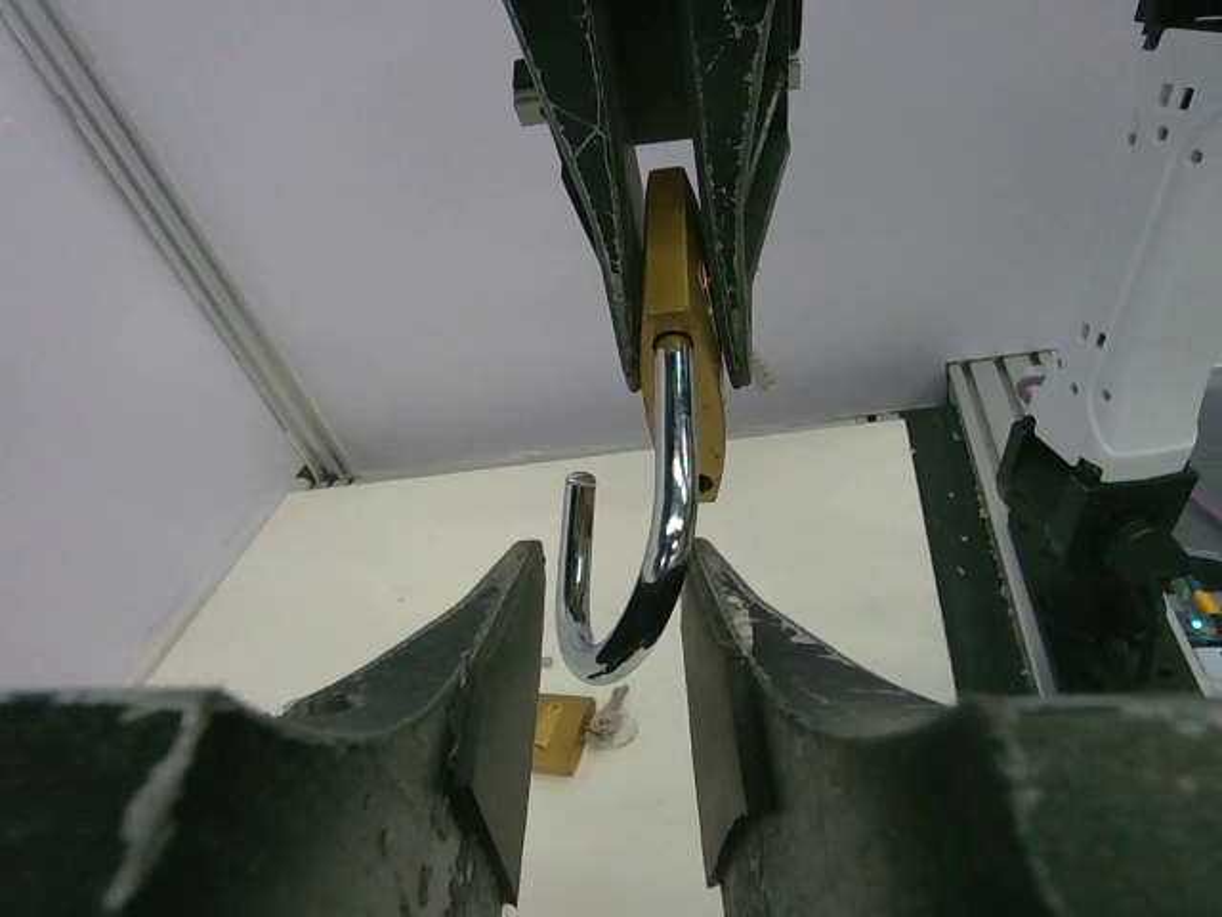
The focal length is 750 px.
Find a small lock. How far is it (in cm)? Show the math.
Pixel: (560, 736)
Endpoints: (558, 777), (568, 695)
Apparent size = √((568 − 558)² + (777 − 695)²) = 83 px
Actual size ≈ 5.4 cm
Depth = focal length × actual size / apparent size = 750 × 5.4 / 83 = 48.8 cm
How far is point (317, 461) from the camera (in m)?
0.926
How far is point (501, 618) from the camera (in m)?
0.101
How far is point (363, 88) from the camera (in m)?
0.648
